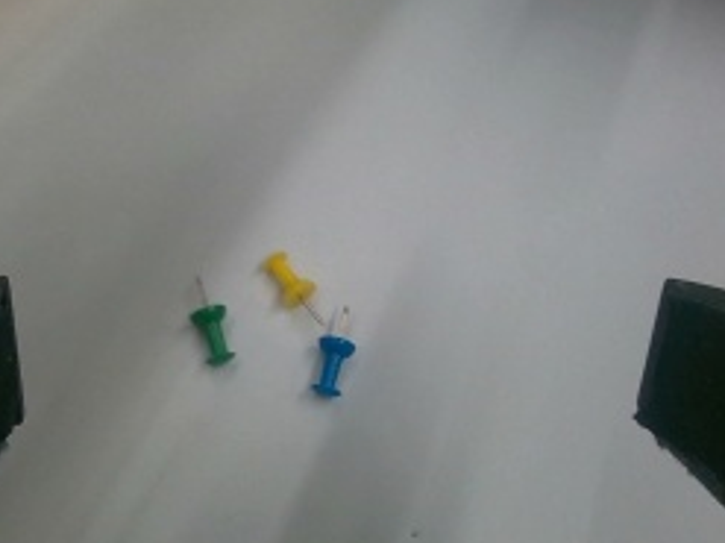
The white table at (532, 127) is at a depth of 21.4cm.
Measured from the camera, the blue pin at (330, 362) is 15.3cm away.
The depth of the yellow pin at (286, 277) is 16.2cm.
